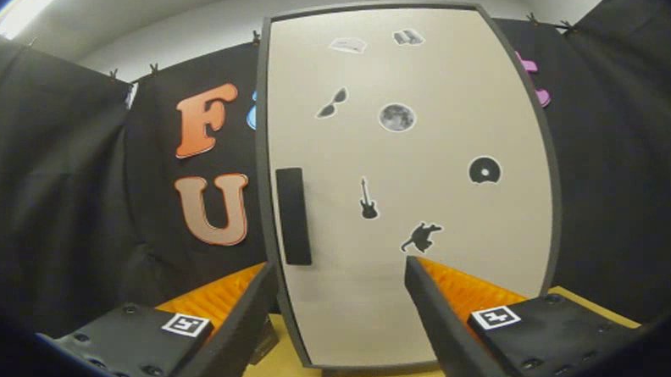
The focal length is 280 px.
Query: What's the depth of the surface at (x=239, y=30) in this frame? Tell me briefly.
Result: Somewhere near 133.8 centimetres.
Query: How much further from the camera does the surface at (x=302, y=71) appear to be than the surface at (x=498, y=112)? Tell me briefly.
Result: By about 5.1 centimetres.
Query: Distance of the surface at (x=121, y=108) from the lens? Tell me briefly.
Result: Maybe 90.6 centimetres.
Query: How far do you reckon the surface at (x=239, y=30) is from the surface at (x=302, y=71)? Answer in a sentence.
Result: My estimate is 141.0 centimetres.
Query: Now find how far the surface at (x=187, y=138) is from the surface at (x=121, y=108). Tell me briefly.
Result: roughly 46.4 centimetres
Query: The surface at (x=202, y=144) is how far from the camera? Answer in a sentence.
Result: Its depth is about 86.5 centimetres.
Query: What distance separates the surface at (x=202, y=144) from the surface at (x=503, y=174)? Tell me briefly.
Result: Estimated: 88.5 centimetres.
